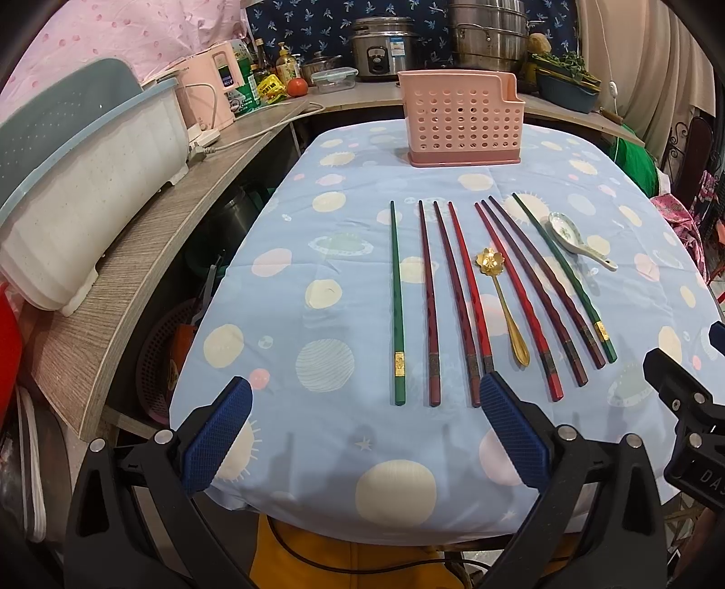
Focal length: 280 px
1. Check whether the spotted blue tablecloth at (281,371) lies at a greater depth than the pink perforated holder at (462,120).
no
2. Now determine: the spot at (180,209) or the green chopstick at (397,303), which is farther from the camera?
the spot at (180,209)
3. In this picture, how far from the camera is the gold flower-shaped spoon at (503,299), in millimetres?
224 millimetres
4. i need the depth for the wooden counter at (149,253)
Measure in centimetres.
24.6 centimetres
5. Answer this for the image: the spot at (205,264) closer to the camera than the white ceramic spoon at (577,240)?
no
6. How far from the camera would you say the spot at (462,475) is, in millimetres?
145 millimetres
